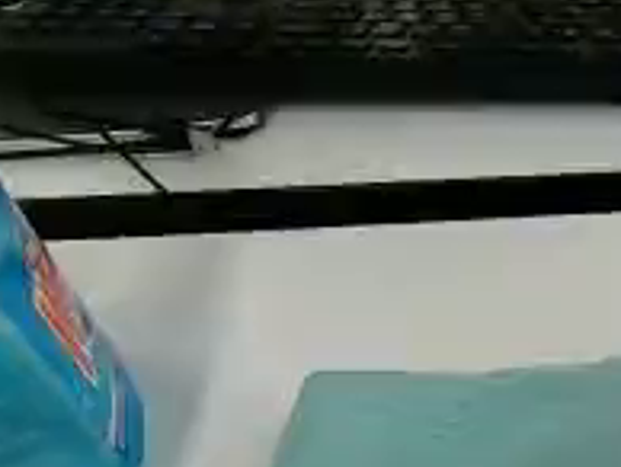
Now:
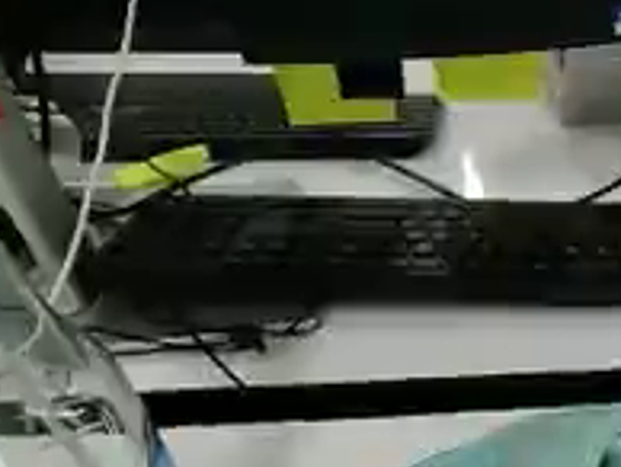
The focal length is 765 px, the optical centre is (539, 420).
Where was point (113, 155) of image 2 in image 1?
out of view
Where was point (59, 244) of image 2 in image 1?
out of view
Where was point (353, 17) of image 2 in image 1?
out of view
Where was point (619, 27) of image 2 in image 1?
out of view
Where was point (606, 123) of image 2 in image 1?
out of view
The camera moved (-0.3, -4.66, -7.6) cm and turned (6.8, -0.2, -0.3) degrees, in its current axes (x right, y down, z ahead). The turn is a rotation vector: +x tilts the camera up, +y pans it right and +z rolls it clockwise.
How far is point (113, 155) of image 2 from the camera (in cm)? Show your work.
Same point in image 1: out of view, so can't triangulate
Estimated depth ~ 64.4 cm
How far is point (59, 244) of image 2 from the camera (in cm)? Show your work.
Same point in image 1: out of view, so can't triangulate
Estimated depth ~ 45.3 cm
